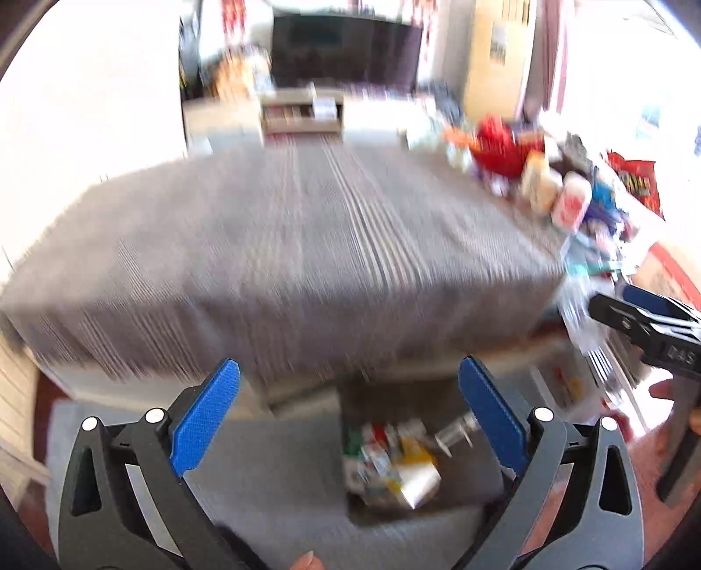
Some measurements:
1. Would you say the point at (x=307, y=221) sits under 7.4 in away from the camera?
no
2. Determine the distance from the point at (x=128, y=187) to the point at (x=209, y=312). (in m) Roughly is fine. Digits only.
0.44
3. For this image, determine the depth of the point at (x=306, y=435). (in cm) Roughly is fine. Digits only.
46
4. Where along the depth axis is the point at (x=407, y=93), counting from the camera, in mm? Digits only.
1661
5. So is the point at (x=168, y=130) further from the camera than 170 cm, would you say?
no
